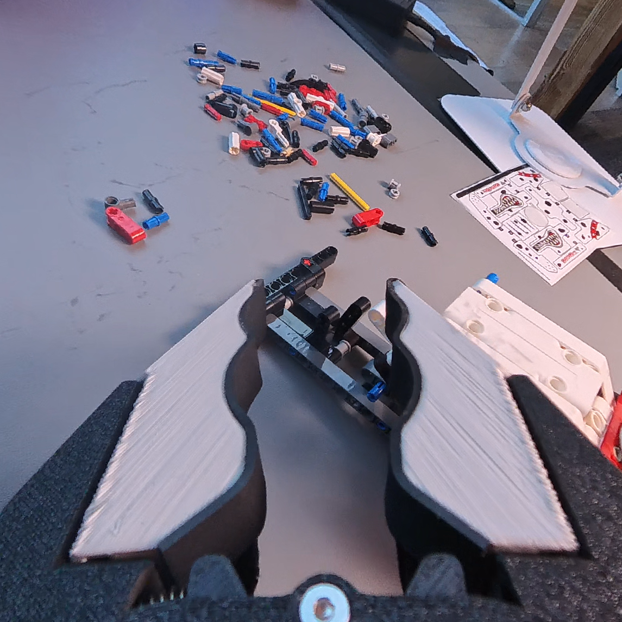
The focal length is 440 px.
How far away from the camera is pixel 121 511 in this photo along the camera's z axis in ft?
0.219

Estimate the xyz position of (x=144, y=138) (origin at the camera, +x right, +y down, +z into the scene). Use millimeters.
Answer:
(-106, -109, 295)

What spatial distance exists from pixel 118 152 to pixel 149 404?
23.9 cm

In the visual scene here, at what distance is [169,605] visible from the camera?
0.167 feet

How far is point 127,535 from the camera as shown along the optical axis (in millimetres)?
63

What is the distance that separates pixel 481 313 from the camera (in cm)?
15.8

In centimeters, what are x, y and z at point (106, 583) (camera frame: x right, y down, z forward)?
(-2.7, 3.7, 5.7)

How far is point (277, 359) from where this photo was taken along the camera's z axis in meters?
0.220

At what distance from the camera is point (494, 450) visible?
75mm

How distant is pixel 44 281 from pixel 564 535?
0.740 ft

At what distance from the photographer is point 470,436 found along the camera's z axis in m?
0.078

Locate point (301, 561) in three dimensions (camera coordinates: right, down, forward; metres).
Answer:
(-0.003, 0.099, 0.166)

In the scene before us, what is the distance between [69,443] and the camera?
7.9cm

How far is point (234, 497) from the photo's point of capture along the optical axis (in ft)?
0.223
